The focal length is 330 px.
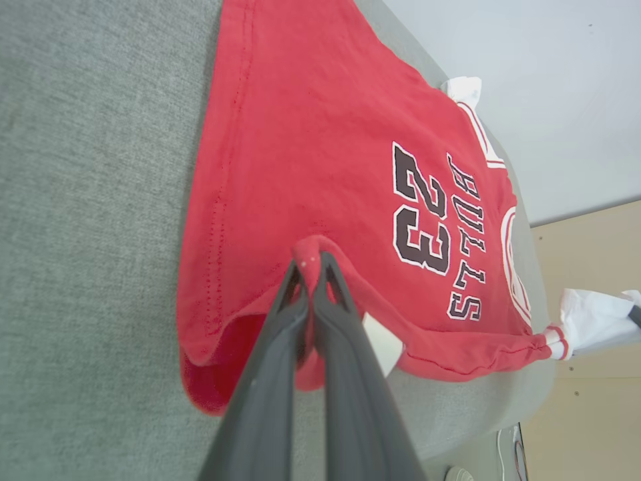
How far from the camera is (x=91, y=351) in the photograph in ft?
0.336

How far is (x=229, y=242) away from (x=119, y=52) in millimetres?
86

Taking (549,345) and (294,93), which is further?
(549,345)

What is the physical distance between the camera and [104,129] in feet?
0.377

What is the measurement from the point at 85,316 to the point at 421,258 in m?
0.228

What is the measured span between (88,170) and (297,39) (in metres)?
0.151

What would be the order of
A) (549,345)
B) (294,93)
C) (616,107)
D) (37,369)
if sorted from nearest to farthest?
(37,369) < (294,93) < (549,345) < (616,107)

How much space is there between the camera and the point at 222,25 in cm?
15.7

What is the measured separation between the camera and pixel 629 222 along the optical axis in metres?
1.086

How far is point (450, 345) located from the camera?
0.261 metres

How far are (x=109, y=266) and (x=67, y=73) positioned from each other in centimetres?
7.0

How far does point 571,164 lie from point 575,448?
0.927 m

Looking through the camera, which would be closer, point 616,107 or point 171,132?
point 171,132

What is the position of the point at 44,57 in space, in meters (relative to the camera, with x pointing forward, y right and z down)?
(0.105, -0.094, -0.063)

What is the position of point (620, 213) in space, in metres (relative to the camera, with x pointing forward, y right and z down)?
(1.110, 1.027, -0.093)

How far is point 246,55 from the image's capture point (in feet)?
0.544

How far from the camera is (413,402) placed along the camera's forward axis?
23.2 cm

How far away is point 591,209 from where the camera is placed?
3.786ft

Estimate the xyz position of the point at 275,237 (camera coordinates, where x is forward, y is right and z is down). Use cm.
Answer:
(16.2, -2.3, -0.1)

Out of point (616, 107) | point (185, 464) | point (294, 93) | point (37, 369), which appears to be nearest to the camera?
point (37, 369)

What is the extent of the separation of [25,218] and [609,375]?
4.826 feet

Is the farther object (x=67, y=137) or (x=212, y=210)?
(x=212, y=210)

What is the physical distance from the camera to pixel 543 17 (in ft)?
1.835
